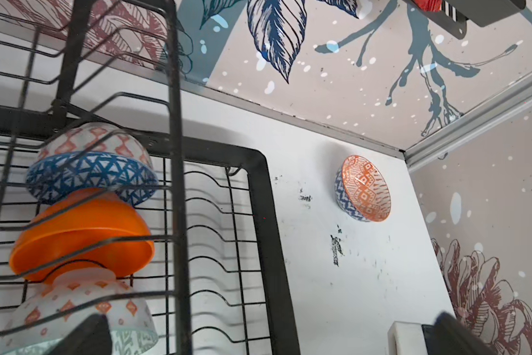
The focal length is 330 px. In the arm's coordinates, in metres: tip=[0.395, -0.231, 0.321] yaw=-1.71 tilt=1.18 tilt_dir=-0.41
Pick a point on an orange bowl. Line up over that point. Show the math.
Orange bowl: at (102, 219)
Going straight down, the gripper lands at: (185, 352)
Offset right in the image ≈ -0.030 m
Offset up in the image ≈ 0.098 m
Image right, in the arm's axes = (cos(yaw), sin(yaw)) = (cos(-1.71), sin(-1.71)) = (-0.139, -0.990)
Image up, in the arm's axes = (-sin(yaw), cos(yaw)) = (0.990, -0.139)
Move = offset right × image right + offset up × image up = -0.030 × (-0.139, -0.990) + 0.098 × (0.990, -0.139) = (0.101, 0.016) m
Goal = tip + move = (0.395, -0.231) + (0.101, 0.016) = (0.496, -0.215) m
Length of the move = √(0.101² + 0.016²) = 0.102 m
Lined up before moving (within 0.02 m)? 0.102 ≥ 0.02, so no
